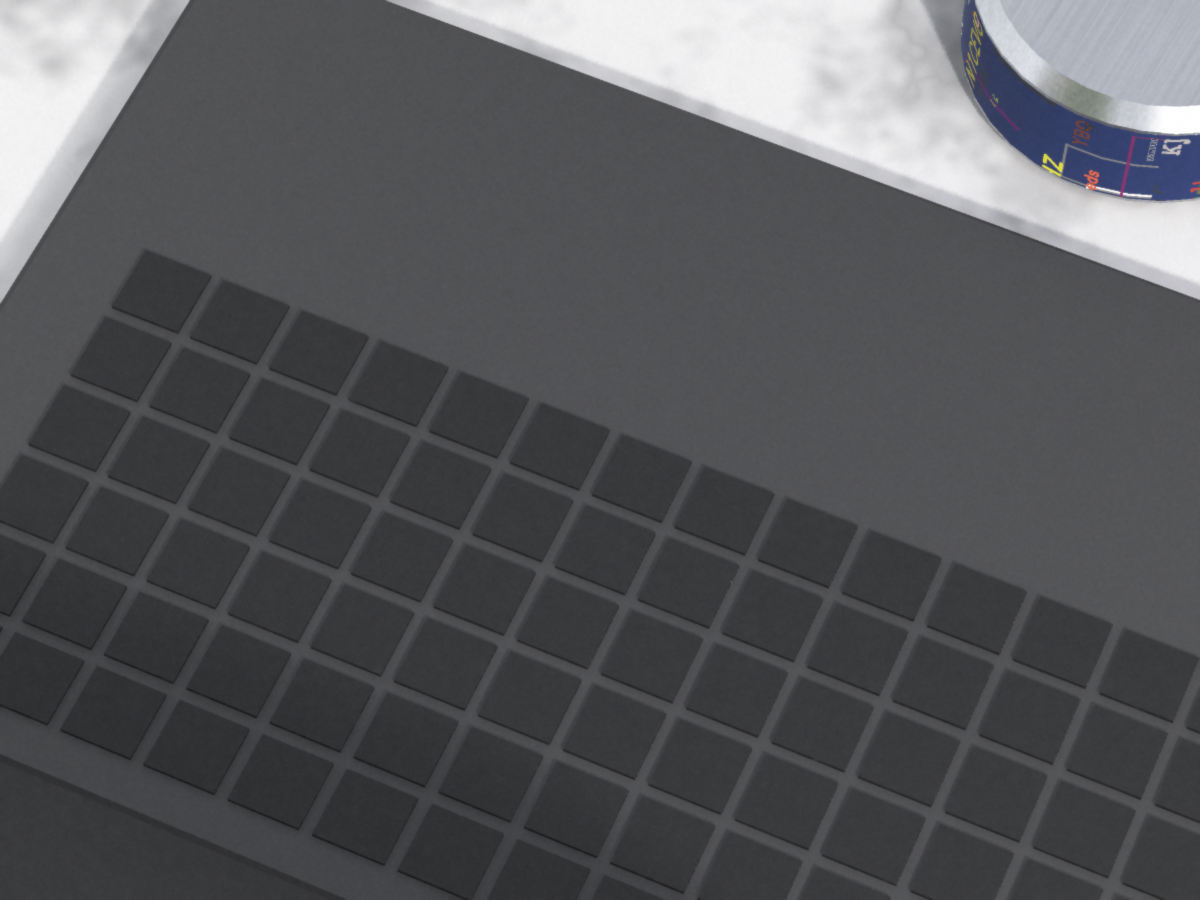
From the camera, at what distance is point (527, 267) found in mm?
860

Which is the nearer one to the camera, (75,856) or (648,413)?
(75,856)

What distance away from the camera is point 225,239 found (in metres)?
0.863

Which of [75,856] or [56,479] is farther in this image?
[56,479]

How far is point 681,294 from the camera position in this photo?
2.810 ft

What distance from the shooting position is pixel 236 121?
0.879m

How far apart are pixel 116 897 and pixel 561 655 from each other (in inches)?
5.36

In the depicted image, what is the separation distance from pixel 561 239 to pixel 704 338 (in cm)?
4.0

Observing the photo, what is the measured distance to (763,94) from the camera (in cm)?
89.9

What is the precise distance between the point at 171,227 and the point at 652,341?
0.109 meters

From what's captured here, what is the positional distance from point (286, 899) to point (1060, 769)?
16.1 cm

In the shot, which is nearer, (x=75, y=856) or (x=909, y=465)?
(x=75, y=856)

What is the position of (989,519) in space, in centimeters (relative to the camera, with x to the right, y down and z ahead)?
(8.2, 1.5, 82.8)

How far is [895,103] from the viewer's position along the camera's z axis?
35.34 inches

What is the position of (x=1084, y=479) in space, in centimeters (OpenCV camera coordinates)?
(10.3, 0.6, 83.3)

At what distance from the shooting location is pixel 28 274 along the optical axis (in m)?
0.858

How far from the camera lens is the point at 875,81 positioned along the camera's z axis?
2.955 ft

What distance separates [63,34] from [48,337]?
3.58 inches

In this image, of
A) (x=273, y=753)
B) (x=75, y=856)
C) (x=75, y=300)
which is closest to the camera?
(x=75, y=856)

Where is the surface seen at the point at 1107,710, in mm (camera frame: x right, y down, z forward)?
(104, 53, 804)

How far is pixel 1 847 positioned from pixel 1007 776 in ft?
0.686

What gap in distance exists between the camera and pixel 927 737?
2.628 feet

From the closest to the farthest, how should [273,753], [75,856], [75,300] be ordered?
[75,856], [273,753], [75,300]
